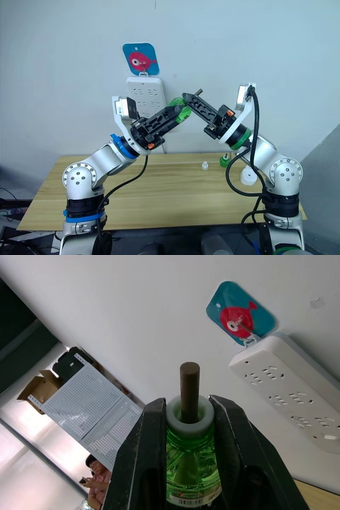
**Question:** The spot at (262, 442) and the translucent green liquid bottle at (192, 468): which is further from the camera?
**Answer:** The translucent green liquid bottle at (192, 468)

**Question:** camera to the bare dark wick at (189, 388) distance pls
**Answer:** 8 cm

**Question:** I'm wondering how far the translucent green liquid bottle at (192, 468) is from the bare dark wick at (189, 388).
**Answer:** 4 cm

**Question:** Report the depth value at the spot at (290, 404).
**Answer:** 25 cm

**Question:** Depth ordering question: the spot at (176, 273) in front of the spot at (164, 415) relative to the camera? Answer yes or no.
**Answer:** No

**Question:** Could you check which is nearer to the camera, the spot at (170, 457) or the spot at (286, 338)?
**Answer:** The spot at (170, 457)

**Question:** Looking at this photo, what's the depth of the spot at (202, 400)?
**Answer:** 9 cm

